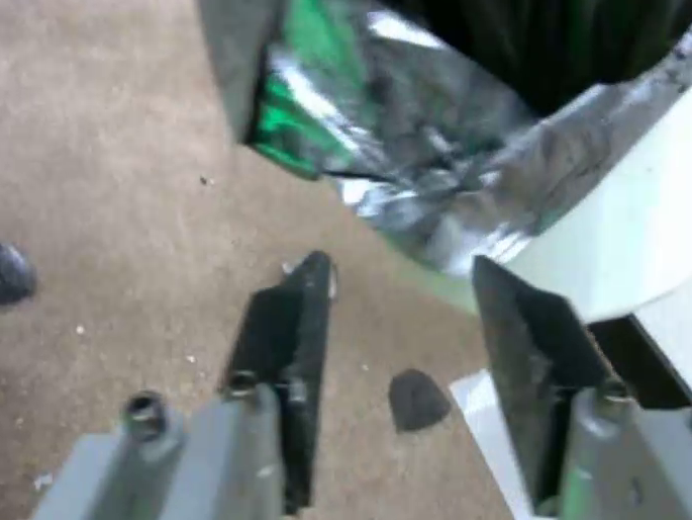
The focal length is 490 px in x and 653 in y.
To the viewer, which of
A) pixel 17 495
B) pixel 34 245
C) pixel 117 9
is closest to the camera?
pixel 17 495

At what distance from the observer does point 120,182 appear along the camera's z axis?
58.6cm

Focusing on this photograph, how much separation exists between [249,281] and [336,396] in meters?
0.14

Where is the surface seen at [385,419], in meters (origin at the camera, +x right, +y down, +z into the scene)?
(0.037, 0.113, 0.458)

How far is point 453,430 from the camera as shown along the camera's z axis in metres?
0.46

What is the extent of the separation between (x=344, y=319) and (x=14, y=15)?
632 millimetres

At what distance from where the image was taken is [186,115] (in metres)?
0.68

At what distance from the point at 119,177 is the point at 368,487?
40.0cm

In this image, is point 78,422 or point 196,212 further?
point 196,212

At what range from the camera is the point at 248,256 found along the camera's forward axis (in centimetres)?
54.6

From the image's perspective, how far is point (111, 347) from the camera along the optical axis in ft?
1.51

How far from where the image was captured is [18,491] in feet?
1.24

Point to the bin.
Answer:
(681,192)

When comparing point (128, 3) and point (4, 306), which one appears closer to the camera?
point (4, 306)

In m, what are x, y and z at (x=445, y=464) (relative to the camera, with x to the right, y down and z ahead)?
(0.091, 0.141, 0.443)

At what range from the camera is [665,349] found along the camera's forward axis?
0.50m

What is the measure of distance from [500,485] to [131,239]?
16.60 inches

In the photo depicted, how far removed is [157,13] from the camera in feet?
2.71
